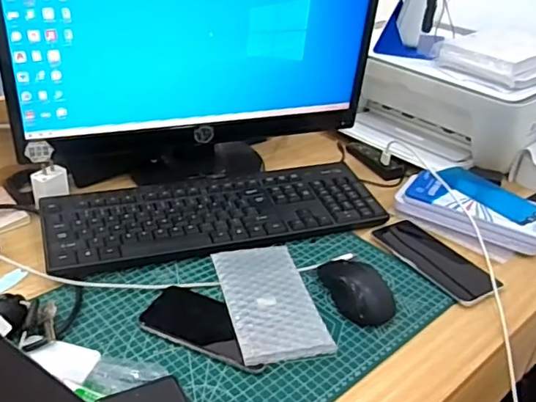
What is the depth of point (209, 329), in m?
0.572
